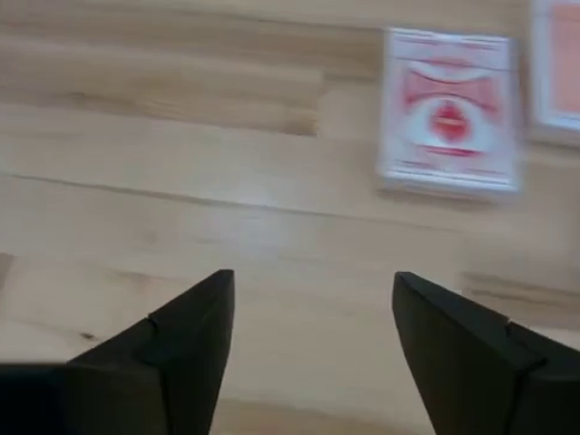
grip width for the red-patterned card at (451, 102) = 2.7 inches
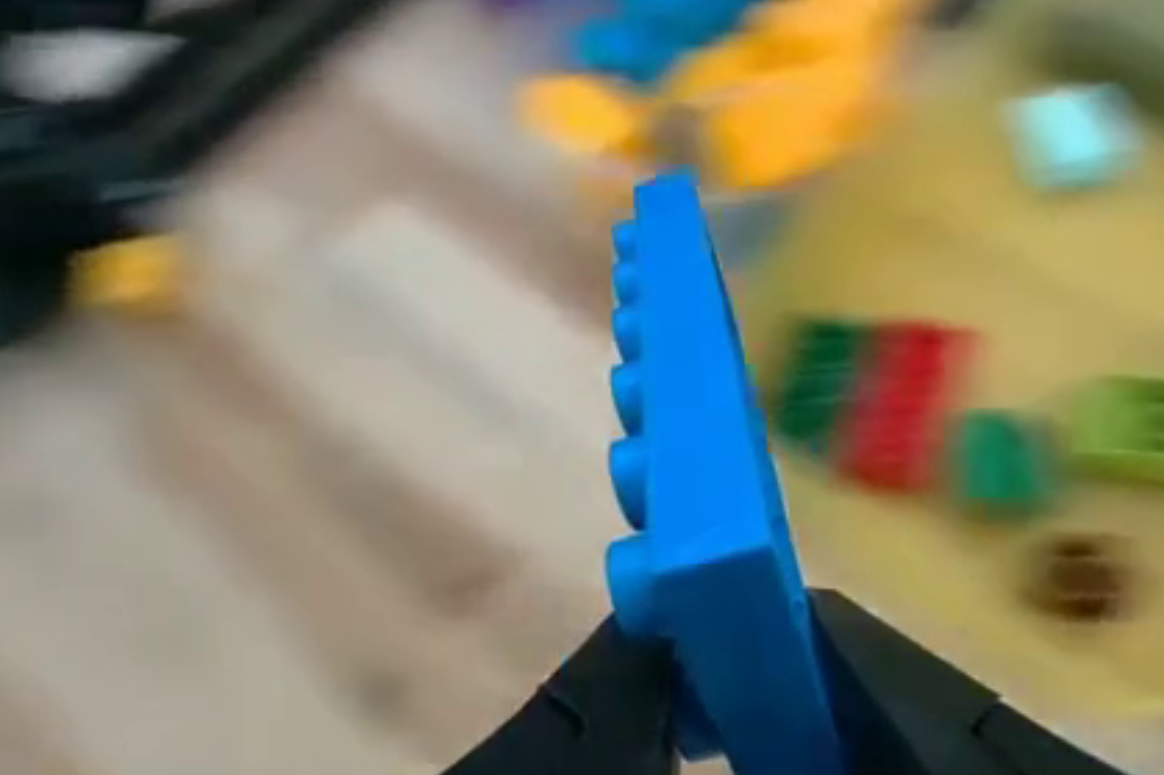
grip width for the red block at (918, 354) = 1.3 inches
